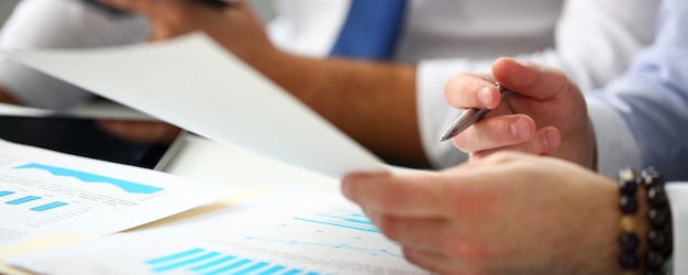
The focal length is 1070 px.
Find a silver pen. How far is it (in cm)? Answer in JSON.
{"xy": [470, 117], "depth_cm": 75.7}
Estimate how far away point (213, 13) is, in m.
1.13
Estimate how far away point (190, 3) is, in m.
1.10
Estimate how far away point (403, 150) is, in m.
1.13
